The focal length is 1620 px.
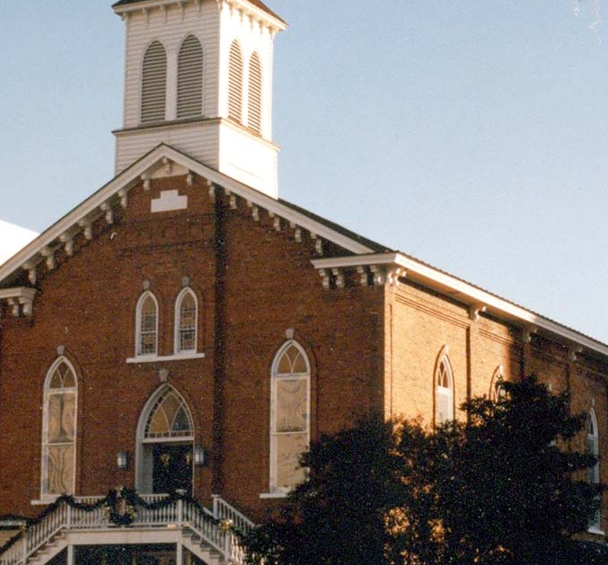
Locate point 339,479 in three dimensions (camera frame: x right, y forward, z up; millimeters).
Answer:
(730, 33726, -4099)

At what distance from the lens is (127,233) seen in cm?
4579

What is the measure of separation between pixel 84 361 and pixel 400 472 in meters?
14.7

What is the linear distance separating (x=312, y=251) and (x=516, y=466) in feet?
37.9

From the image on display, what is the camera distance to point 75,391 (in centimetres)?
4598

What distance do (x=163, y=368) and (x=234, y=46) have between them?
33.7ft

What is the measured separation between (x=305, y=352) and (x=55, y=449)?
27.6ft

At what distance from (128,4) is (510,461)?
72.1 feet

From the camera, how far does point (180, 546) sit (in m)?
40.6

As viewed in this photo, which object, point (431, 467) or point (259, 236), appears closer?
point (431, 467)

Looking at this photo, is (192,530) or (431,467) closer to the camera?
(431,467)

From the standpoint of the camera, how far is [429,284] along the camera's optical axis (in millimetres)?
43358

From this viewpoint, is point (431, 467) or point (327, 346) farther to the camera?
point (327, 346)

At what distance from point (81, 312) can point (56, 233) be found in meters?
2.35

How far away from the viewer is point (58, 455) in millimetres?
45857

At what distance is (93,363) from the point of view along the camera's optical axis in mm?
45745

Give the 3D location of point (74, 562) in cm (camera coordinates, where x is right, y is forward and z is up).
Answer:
(-601, 4251, -733)

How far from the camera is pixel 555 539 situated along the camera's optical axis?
32.8 meters

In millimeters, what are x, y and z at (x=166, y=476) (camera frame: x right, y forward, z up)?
(-3774, 44607, -5331)

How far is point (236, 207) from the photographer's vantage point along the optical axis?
4411 centimetres

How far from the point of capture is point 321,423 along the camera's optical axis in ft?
137
